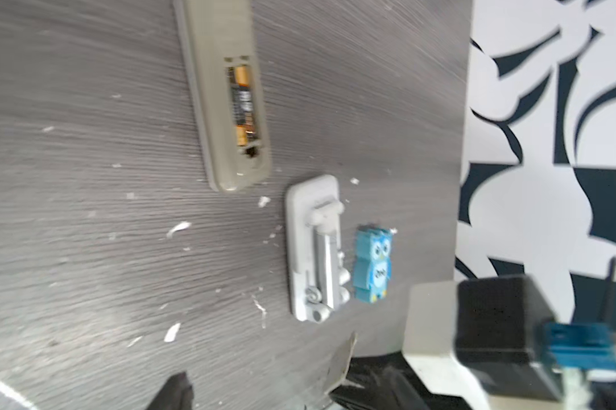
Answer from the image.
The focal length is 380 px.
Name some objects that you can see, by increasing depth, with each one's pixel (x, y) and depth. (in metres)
1. white plastic latch: [314, 208], 0.318 m
2. blue cartoon figurine: [372, 273], 0.398 m

